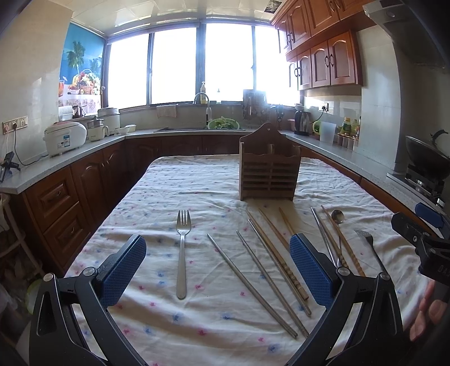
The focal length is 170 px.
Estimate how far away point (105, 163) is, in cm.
110.2
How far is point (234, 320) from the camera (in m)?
0.15
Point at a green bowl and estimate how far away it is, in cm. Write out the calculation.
Position in the image: (214, 122)
Edges: (208, 123), (238, 123)
Apparent size = 238 - 208 = 30 px
True size ≈ 28.9 cm
Depth = focal length · true size / apparent size = 170 · 28.9 / 30 = 163.8 cm
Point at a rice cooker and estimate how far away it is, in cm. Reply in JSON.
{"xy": [71, 136], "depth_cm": 84.4}
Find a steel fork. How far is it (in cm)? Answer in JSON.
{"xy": [183, 221], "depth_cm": 33.0}
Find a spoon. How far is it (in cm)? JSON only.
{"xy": [338, 218], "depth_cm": 31.4}
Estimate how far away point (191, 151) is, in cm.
142.7
